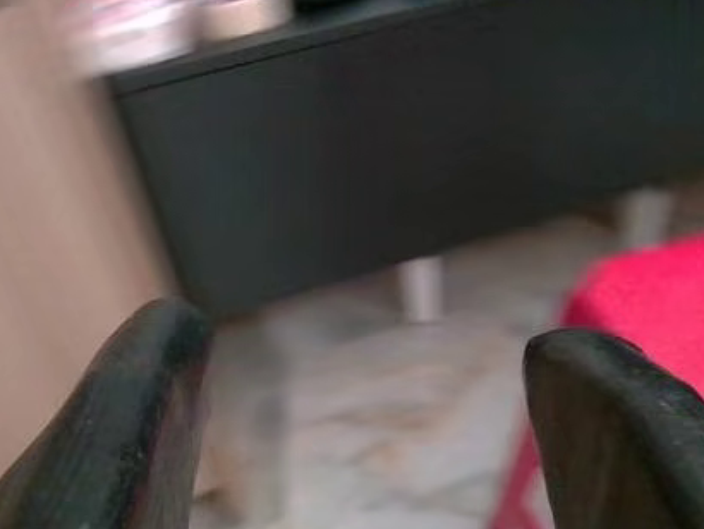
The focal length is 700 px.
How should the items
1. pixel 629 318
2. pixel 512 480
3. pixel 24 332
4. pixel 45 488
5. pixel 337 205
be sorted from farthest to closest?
pixel 337 205 > pixel 512 480 > pixel 24 332 > pixel 629 318 > pixel 45 488

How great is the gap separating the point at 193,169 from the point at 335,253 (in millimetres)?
221

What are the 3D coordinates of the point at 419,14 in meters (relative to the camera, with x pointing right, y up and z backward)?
(0.075, 0.282, -0.812)

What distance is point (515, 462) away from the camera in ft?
2.452

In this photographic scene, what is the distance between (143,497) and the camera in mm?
61

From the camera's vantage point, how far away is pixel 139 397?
0.229 feet

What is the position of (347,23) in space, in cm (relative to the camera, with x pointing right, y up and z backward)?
(-0.6, 26.7, -79.4)

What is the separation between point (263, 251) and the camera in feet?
2.915

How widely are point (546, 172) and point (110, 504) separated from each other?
0.955 m

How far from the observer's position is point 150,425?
0.067 meters

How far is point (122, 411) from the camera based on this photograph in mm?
67

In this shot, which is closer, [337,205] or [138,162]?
[138,162]

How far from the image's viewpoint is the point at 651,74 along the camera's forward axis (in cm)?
92.8

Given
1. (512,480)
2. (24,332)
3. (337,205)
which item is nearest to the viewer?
(24,332)

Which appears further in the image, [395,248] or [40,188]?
[395,248]

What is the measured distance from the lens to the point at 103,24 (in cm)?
70.9

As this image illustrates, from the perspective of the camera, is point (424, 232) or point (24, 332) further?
point (424, 232)

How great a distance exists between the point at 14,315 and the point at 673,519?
0.657m

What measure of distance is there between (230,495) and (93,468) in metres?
0.880

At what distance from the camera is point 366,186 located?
2.906 feet

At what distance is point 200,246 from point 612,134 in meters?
0.562

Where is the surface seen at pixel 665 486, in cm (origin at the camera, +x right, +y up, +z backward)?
(2.9, -2.1, -6.6)
